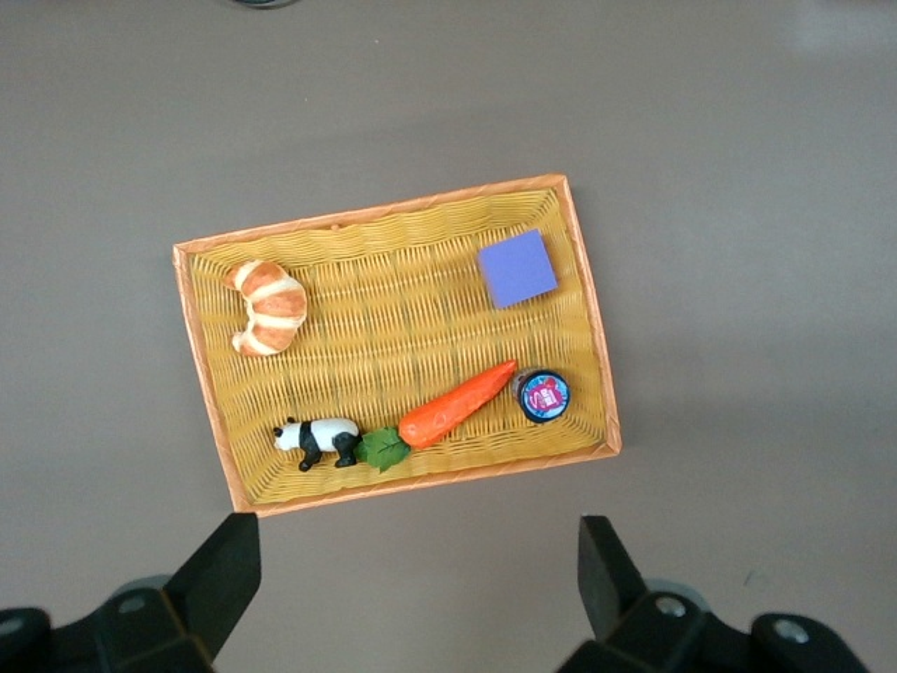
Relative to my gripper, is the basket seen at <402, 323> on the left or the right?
left
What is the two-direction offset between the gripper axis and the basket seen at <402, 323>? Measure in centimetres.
4.5 left, 4.6 up
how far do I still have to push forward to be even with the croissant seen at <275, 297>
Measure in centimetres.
38.5
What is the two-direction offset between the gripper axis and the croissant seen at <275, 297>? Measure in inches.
6.6 left, 2.9 up
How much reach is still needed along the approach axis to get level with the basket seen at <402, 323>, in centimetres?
43.0
